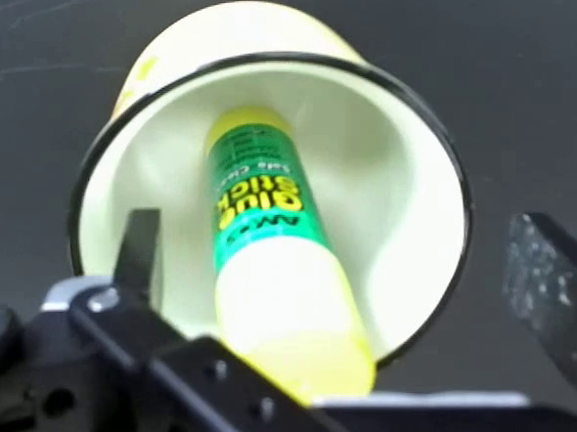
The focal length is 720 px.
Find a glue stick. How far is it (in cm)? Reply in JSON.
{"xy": [292, 327], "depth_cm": 15.0}
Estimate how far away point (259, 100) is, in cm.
23.3
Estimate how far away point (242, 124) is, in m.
0.225
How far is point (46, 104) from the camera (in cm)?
24.6
